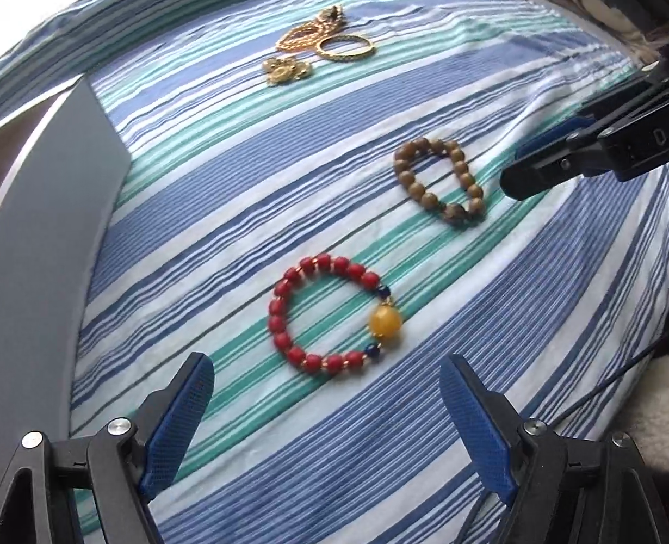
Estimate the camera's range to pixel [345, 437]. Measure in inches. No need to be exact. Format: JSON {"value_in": 6}
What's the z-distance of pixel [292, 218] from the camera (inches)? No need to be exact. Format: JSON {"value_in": 8}
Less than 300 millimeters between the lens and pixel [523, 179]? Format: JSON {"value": true}
